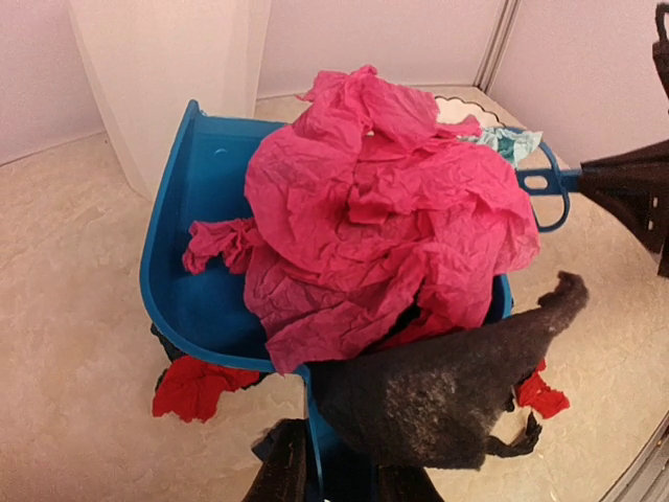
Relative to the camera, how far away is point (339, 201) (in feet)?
0.317

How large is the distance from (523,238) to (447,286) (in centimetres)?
4.3

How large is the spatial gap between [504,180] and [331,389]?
84 mm

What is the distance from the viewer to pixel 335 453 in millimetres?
76

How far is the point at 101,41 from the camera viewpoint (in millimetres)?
226

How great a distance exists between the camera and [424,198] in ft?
0.319

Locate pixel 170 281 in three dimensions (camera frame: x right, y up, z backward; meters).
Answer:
(-0.053, -0.010, -0.110)

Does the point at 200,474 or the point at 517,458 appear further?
the point at 517,458

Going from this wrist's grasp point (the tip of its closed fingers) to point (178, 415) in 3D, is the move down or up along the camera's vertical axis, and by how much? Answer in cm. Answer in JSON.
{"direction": "down", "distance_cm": 8.1}

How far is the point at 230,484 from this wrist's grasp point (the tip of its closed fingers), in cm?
20.2

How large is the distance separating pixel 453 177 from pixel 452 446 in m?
0.072

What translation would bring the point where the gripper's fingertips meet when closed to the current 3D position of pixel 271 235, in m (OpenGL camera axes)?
(-0.018, 0.055, -0.002)

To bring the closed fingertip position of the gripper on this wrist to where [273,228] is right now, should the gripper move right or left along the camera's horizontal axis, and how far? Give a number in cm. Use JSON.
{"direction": "left", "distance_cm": 1.8}

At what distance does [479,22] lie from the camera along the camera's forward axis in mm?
654

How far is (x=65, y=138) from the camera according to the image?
1.591 ft

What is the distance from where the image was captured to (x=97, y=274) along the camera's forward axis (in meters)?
0.330

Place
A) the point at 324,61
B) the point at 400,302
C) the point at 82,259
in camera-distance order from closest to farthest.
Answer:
the point at 400,302, the point at 82,259, the point at 324,61

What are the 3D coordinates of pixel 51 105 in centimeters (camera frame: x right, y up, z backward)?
(-44.9, 23.2, -43.1)

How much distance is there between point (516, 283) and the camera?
15.34 inches

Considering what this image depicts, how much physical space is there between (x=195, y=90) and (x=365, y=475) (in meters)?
0.318

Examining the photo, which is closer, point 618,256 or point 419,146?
point 419,146

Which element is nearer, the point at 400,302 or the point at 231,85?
the point at 400,302

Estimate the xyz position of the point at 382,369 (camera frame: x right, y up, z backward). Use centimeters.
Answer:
(1.0, -2.4, -7.3)

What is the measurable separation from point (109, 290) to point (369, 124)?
33.1 cm

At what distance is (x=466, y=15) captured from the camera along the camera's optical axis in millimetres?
629

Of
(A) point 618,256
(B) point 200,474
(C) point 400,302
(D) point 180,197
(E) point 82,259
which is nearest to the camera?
(C) point 400,302

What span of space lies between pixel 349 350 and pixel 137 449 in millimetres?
255
